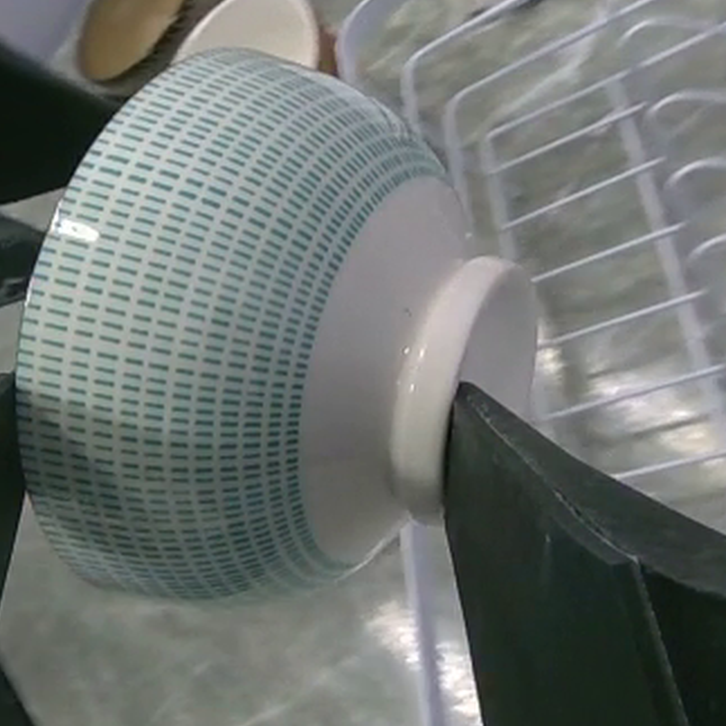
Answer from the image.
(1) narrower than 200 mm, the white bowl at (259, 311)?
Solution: Yep
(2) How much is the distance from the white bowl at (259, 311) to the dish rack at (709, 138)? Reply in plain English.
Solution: Looks like 310 mm.
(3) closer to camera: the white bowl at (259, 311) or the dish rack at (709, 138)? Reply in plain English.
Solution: The white bowl, I think.
